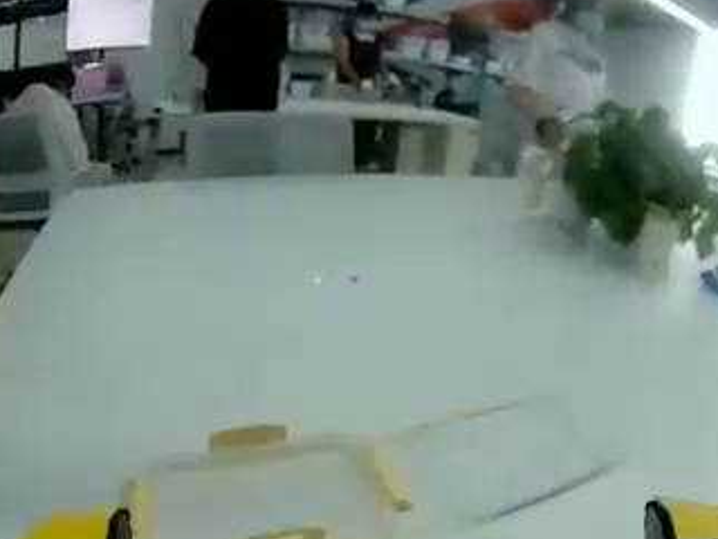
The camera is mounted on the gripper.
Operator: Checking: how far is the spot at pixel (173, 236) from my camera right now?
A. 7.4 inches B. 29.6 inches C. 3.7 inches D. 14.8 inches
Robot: B
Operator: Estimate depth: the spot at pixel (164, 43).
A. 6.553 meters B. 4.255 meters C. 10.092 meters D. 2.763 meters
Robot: B
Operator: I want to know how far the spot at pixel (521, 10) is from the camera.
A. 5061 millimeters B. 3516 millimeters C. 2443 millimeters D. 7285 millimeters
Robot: A
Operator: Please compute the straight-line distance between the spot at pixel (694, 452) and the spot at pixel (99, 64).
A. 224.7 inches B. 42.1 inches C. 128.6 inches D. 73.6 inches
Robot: C
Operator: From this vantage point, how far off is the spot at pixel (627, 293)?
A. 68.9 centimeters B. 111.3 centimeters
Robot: A
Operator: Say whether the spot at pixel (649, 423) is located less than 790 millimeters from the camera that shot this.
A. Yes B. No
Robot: A
